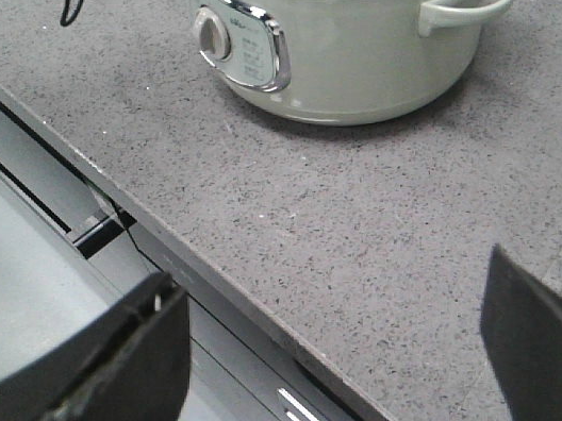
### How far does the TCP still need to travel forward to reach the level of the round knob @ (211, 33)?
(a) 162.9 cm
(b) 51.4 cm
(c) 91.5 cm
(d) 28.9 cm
(d)

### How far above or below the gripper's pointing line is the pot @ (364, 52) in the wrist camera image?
up 1.5 cm

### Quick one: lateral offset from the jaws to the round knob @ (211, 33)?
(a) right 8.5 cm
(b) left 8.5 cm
(b)

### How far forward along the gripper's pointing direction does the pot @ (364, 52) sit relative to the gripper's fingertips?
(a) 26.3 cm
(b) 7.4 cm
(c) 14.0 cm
(a)

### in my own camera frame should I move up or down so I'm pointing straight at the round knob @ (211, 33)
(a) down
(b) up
(b)

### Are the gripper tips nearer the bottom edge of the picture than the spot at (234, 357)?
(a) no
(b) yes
(a)

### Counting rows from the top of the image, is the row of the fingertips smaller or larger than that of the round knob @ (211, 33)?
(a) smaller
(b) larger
(b)

